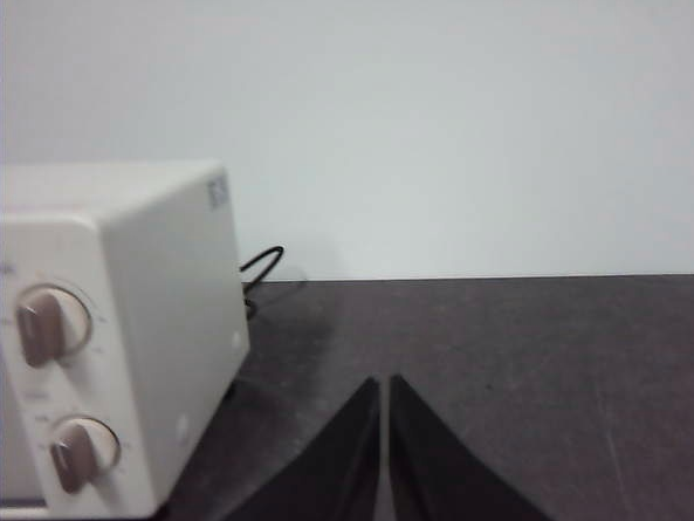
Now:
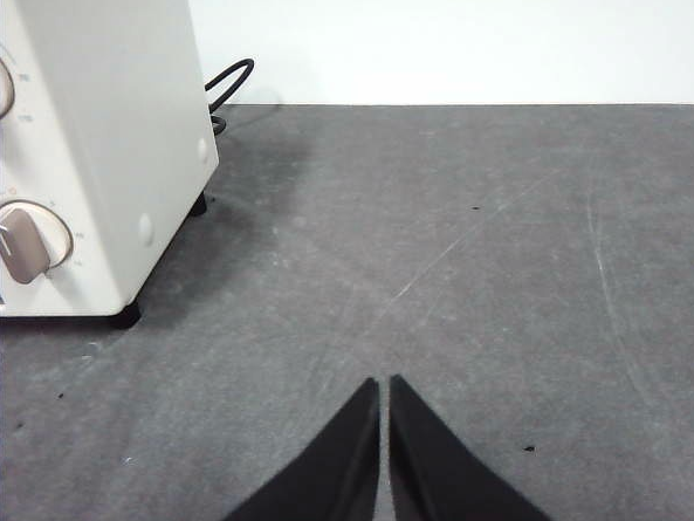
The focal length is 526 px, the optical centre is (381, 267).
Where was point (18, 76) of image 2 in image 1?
[98, 319]
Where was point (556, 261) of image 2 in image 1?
[569, 447]
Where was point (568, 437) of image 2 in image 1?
out of view
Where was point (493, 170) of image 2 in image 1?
[503, 346]
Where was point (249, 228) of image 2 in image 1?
[274, 413]
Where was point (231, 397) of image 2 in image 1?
out of view
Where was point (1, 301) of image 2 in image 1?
[45, 505]
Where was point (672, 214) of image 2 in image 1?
[678, 393]
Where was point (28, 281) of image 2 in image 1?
[76, 490]
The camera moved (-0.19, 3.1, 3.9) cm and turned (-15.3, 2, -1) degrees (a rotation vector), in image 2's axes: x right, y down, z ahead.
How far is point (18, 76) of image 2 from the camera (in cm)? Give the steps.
Match in image 1: (98, 319)
Lens distortion: small
Without the rotation = (98, 319) rotated by (15.3, -2, 1) degrees = (71, 172)
Shift in y = 172 - 76 = 96 px
Pixels from centre = 172 - 267 = -95 px
Depth = (focal length * move down - pixels from centre * move ahead) / shift = (526 * 3.1 - (-95) * 3.9) / 96 = (1630.6 - (-370.5)) / 96 = 2001.1 / 96 = 20.8 cm
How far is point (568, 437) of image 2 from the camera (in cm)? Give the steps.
Match in image 1: out of view, so can't triangulate
Estimated depth ≈ 25.3 cm
